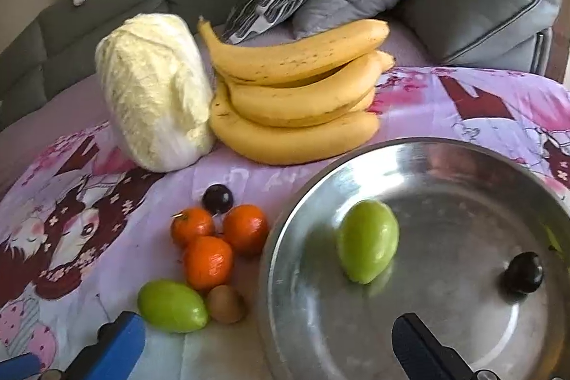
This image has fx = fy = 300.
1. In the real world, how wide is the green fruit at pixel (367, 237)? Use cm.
3.9 centimeters.
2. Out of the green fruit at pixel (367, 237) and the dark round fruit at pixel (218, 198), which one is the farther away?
The dark round fruit.
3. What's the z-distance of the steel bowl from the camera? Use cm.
19.7 centimeters.
